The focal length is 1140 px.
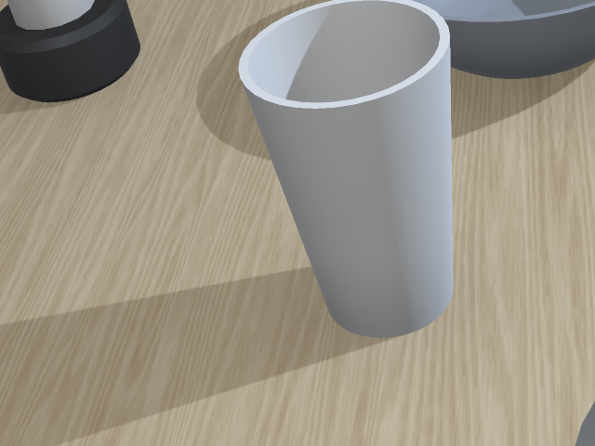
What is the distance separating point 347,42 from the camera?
38.0 centimetres

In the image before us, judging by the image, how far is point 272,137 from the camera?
1.138 ft

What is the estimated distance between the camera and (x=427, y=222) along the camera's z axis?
0.365 m

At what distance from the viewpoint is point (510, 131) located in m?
0.475

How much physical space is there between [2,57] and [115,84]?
56mm

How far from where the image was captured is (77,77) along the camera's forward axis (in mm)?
555

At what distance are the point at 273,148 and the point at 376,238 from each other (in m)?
0.044

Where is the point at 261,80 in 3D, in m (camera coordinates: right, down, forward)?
(-0.011, -0.046, 0.365)

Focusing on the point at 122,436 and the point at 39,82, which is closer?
the point at 122,436

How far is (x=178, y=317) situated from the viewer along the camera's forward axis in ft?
1.388

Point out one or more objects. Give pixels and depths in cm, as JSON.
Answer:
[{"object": "cup", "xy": [363, 153], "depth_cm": 33.6}]

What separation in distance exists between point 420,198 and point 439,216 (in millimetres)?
16

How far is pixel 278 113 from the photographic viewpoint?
33.5cm

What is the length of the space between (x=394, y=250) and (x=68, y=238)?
168 mm

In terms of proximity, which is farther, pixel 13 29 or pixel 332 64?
pixel 13 29

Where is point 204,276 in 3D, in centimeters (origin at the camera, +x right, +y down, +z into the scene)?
(-3.6, 2.1, 43.9)

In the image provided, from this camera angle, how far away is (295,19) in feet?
1.220
